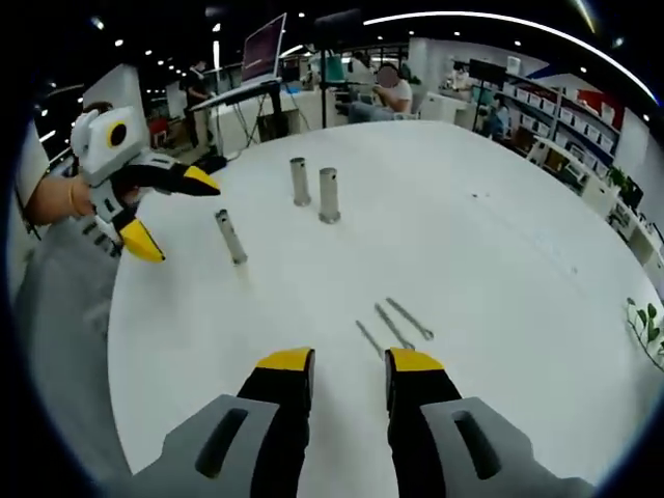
I need to know which is nearer the camera, pixel <215, 267> or pixel <460, 199>.
1: pixel <215, 267>
2: pixel <460, 199>
-> 1
How far apart, point to point, are pixel <329, 117> and the cotter pins at <392, 325>?
1: 88 inches
2: 49 inches
-> 1
Relative to the camera, is the cotter pins at <392, 325> nearer than pixel <177, 280>?
1: Yes
2: No
-> 1
Compared with pixel <472, 303>, is pixel <329, 117> closer to the camera?
1: No
2: Yes
-> 1
I'm trying to figure out if pixel <526, 263> or pixel <400, 80> is closer to the camera. Which?
1: pixel <400, 80>
2: pixel <526, 263>
-> 2
Length of the straight line joining pixel <526, 263> and pixel <215, 267>?
1: 15 inches
2: 57 inches
3: 110 inches
4: 29 inches
-> 1
